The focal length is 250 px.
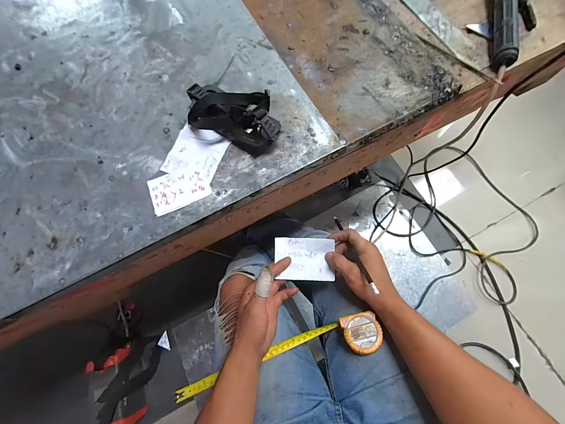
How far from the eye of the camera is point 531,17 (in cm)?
41.6

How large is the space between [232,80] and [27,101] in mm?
307

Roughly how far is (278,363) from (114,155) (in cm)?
39.6

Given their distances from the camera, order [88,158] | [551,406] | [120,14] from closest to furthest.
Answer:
[88,158] → [120,14] → [551,406]

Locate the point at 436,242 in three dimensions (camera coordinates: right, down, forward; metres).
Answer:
(0.588, 0.115, 0.970)

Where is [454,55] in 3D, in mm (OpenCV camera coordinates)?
(271, -247, 402)

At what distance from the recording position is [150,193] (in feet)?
1.094

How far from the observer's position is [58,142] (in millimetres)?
361

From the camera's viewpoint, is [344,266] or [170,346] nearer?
[344,266]

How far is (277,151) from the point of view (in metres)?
0.348

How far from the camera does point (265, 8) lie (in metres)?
0.433

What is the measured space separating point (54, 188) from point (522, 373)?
4.296 feet

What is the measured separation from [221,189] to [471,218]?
1180 mm

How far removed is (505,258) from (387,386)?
1571 millimetres

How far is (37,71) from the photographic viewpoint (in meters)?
0.405

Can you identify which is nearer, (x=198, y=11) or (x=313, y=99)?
(x=313, y=99)

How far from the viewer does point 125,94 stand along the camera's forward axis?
386mm

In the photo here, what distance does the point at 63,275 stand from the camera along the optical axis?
308mm

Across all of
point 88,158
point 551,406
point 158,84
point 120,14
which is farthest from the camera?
point 551,406

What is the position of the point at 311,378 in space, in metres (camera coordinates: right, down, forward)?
(0.047, 0.272, 0.416)

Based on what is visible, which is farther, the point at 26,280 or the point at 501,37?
the point at 501,37

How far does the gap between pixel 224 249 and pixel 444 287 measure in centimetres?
88.7

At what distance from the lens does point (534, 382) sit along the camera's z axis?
2.678 ft
